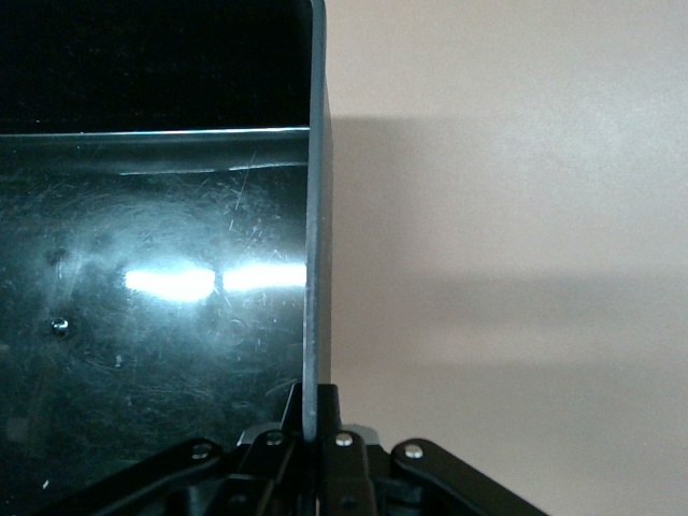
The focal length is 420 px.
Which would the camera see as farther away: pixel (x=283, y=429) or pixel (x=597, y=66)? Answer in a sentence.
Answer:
It's pixel (x=597, y=66).
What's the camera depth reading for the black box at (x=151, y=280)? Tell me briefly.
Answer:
Close to 0.234 m.
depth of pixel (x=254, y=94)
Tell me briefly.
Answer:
Approximately 0.197 m.
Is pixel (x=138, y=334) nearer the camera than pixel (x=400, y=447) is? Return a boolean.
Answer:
false
